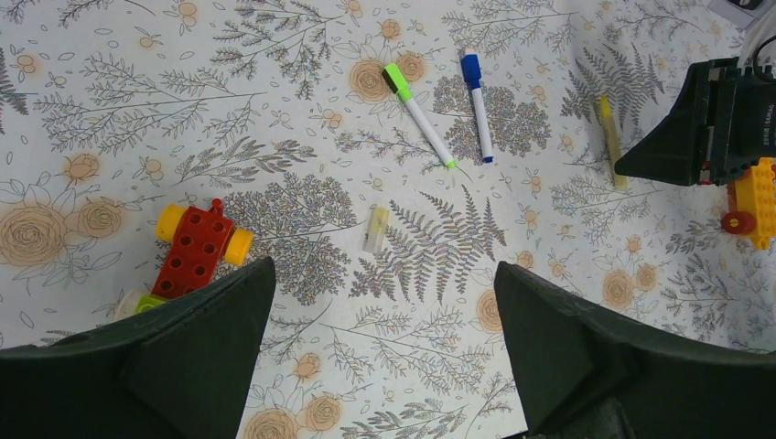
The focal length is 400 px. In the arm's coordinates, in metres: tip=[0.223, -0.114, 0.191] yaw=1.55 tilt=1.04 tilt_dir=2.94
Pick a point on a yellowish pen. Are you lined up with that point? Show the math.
Yellowish pen: at (607, 116)
Spot straight below the gripper: (321, 277)
Gap right in the picture ≈ 0.300 m
Gap up in the picture ≈ 0.172 m
Picture right, in the arm's axes = (cos(yaw), sin(yaw)) = (cos(1.55), sin(1.55)) = (0.021, 1.000)
Picture up, in the arm's axes = (-sin(yaw), cos(yaw)) = (-1.000, 0.021)
Move = gap right × picture right + gap up × picture up = 0.300 × (0.021, 1.000) + 0.172 × (-1.000, 0.021) = (-0.166, 0.304) m
Goal = tip + move = (0.223, -0.114) + (-0.166, 0.304) = (0.057, 0.190) m
Distance to move = √((-0.166)² + 0.304²) = 0.346 m
Lined up (within 0.02 m)? 0.346 ≥ 0.02, so no
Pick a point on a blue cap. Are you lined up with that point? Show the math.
Blue cap: at (469, 63)
Spot straight below the gripper: (321, 277)
Gap right in the picture ≈ 0.132 m
Gap up in the picture ≈ 0.201 m
Picture right, in the arm's axes = (cos(yaw), sin(yaw)) = (cos(1.55), sin(1.55)) = (0.021, 1.000)
Picture up, in the arm's axes = (-sin(yaw), cos(yaw)) = (-1.000, 0.021)
Move = gap right × picture right + gap up × picture up = 0.132 × (0.021, 1.000) + 0.201 × (-1.000, 0.021) = (-0.198, 0.136) m
Goal = tip + move = (0.223, -0.114) + (-0.198, 0.136) = (0.025, 0.022) m
Distance to move = √((-0.198)² + 0.136²) = 0.240 m
Lined up (within 0.02 m)? 0.240 ≥ 0.02, so no
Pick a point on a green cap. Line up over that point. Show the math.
Green cap: at (392, 72)
Spot straight below the gripper: (321, 277)
Gap right in the picture ≈ 0.054 m
Gap up in the picture ≈ 0.178 m
Picture right, in the arm's axes = (cos(yaw), sin(yaw)) = (cos(1.55), sin(1.55)) = (0.021, 1.000)
Picture up, in the arm's axes = (-sin(yaw), cos(yaw)) = (-1.000, 0.021)
Move = gap right × picture right + gap up × picture up = 0.054 × (0.021, 1.000) + 0.178 × (-1.000, 0.021) = (-0.177, 0.058) m
Goal = tip + move = (0.223, -0.114) + (-0.177, 0.058) = (0.046, -0.056) m
Distance to move = √((-0.177)² + 0.058²) = 0.186 m
Lined up before moving (within 0.02 m)? 0.186 ≥ 0.02, so no
